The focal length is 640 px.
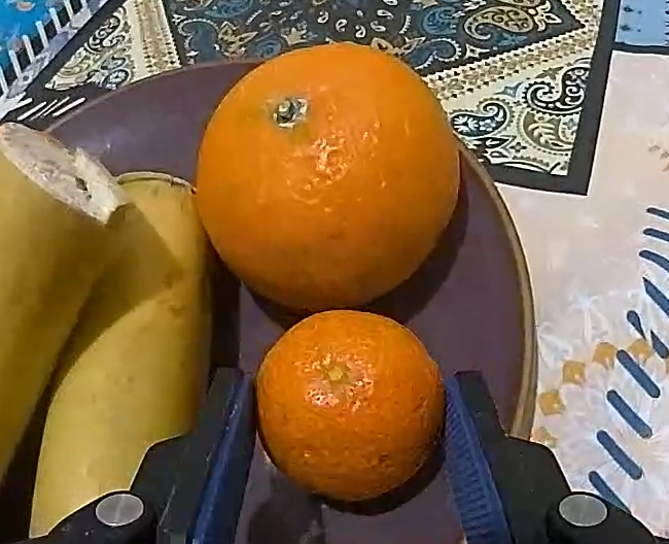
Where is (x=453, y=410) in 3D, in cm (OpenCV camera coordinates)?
(2.1, 2.4, 10.9)

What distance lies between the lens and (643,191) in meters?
0.170

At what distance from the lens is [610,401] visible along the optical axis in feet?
0.451

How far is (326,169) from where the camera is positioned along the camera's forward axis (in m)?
0.127

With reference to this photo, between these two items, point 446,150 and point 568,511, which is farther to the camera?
point 446,150

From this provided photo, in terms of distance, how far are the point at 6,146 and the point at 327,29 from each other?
166 millimetres

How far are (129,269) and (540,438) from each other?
0.326 feet

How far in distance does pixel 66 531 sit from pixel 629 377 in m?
0.124

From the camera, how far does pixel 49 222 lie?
10.9 cm

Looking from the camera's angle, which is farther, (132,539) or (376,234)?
(376,234)

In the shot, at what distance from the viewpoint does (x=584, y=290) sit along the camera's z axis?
15.4 centimetres

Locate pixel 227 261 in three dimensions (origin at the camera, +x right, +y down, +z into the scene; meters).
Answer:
(-0.025, -0.002, 0.146)

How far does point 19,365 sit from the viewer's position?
0.116m

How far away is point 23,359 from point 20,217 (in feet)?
0.094

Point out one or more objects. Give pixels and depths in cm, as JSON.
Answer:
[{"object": "dark round plate", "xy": [496, 297], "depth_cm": 13.8}, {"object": "small mandarin", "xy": [349, 405], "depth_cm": 10.7}]

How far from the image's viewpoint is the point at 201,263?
150 mm

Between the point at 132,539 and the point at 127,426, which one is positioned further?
the point at 127,426

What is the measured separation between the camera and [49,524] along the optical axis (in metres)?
0.112
